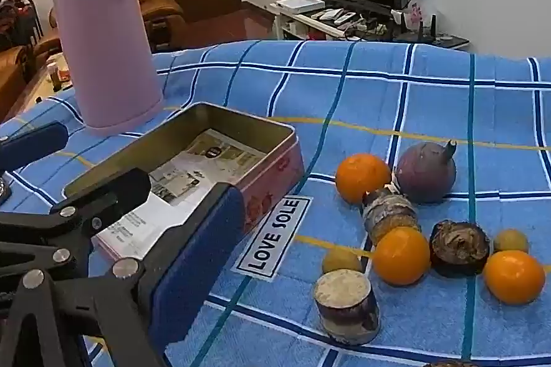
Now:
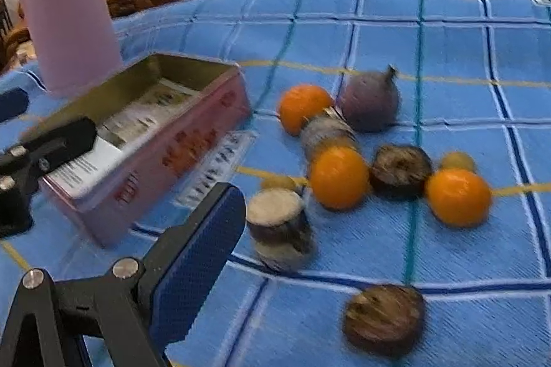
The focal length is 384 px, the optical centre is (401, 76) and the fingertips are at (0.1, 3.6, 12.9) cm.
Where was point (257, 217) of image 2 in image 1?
[327, 299]
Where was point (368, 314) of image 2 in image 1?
out of view
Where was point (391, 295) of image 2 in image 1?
out of view
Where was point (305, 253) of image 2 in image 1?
[372, 330]
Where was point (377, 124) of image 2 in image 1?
[434, 196]
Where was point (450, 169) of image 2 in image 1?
[507, 250]
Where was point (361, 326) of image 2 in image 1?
out of view
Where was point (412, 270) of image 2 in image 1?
[470, 344]
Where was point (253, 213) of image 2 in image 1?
[323, 295]
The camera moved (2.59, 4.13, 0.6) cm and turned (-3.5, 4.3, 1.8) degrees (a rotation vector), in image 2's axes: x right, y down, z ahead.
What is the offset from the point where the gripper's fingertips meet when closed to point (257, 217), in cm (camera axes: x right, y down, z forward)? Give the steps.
In image 1: (327, 299)
Lens distortion: too large to triangulate
Depth by eye ≈ 18.7 cm
Right of the camera ≈ -7.8 cm
Down from the camera ≈ 7.6 cm
From the fingertips = (right, down, depth) − fingertips = (-7.8, 7.6, 18.7) − (0.1, 3.6, 12.9) = (-7.9, 4.0, 5.8) cm
Between the fingers? no
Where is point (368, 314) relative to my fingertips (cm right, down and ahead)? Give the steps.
In image 1: out of view, so can't triangulate
Depth by eye ≈ 14.9 cm
Right of the camera ≈ -1.5 cm
Down from the camera ≈ 10.8 cm
From the fingertips = (right, down, depth) − fingertips = (-1.5, 10.8, 14.9) − (0.1, 3.6, 12.9) = (-1.6, 7.2, 2.0) cm
Between the fingers? no
